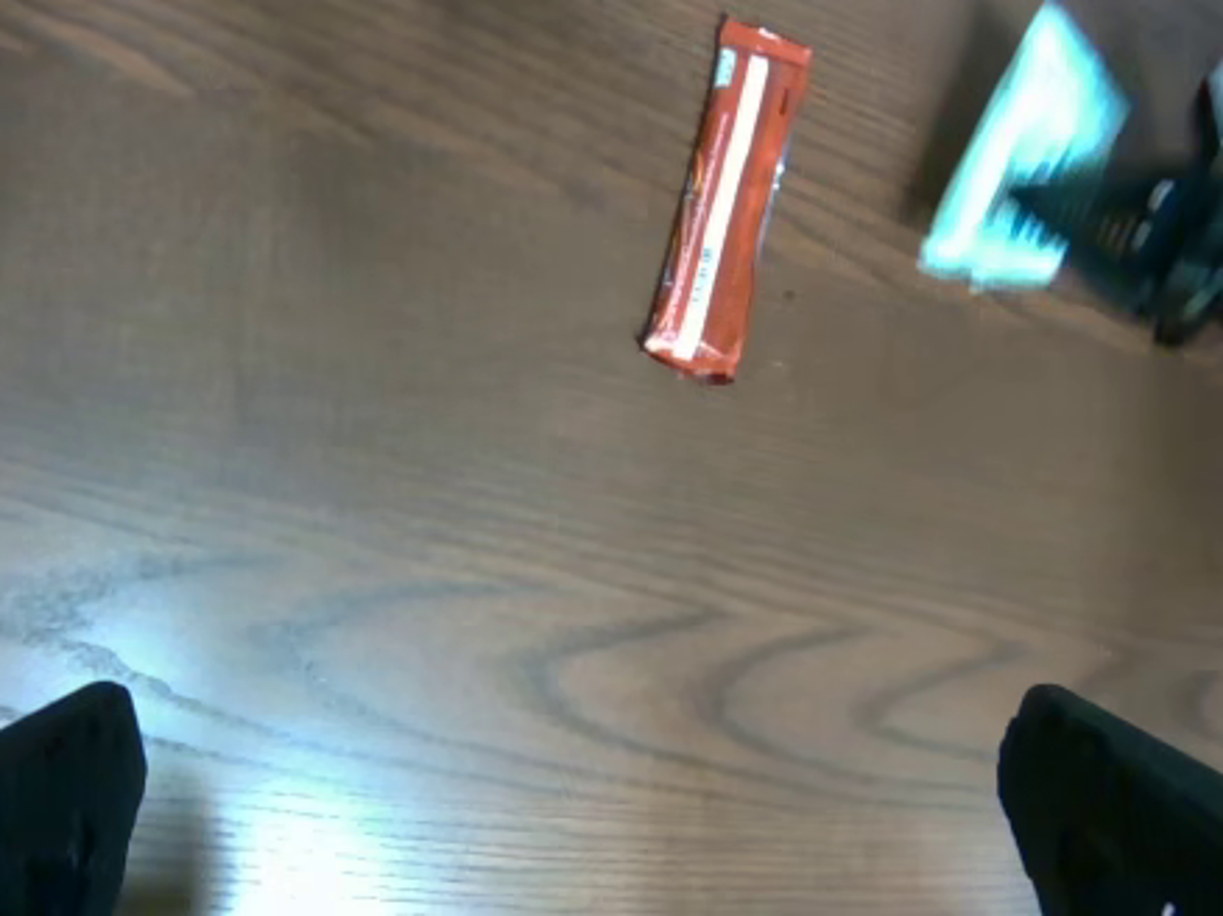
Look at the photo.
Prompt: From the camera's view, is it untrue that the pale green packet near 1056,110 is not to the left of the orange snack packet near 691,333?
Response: no

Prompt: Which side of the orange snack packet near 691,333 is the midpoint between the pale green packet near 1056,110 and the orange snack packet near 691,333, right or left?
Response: right

